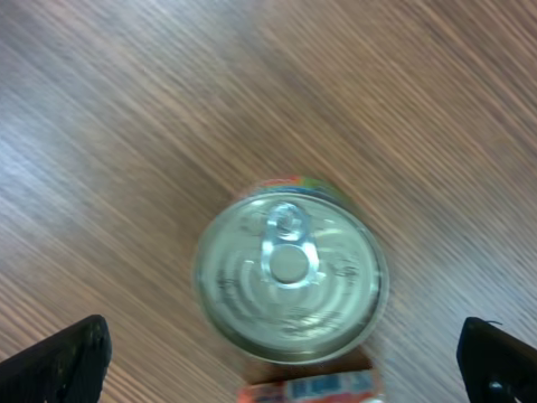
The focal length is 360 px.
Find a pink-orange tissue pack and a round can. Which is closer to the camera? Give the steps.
Pink-orange tissue pack: pixel (346, 386), depth ≈ 17.7 cm
Round can: pixel (291, 275), depth ≈ 14.5 cm
Depths: 14.5 < 17.7
Closer to the camera: round can
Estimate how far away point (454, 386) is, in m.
0.192
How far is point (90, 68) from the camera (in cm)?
15.6
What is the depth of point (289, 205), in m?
0.136
